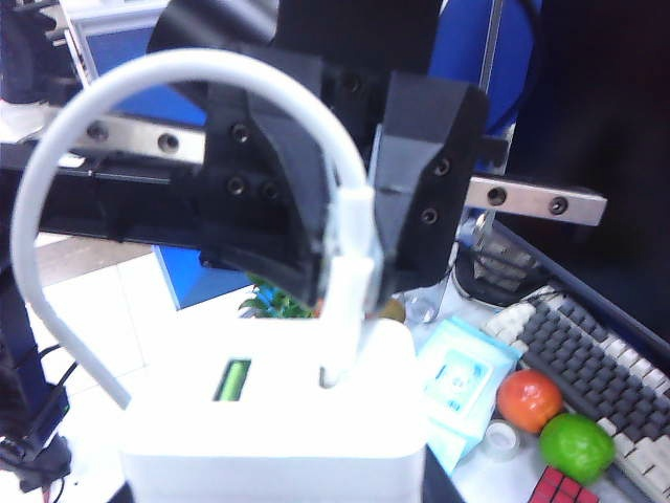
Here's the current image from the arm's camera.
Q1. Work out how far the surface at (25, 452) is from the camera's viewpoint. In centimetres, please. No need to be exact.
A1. Roughly 49 centimetres from the viewpoint.

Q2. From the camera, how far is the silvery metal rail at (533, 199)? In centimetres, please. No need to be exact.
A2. 17 centimetres.

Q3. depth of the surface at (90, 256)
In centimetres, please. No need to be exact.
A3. About 222 centimetres.

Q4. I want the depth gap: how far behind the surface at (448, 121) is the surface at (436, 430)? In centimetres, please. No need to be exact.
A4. The surface at (436, 430) is 46 centimetres farther back.

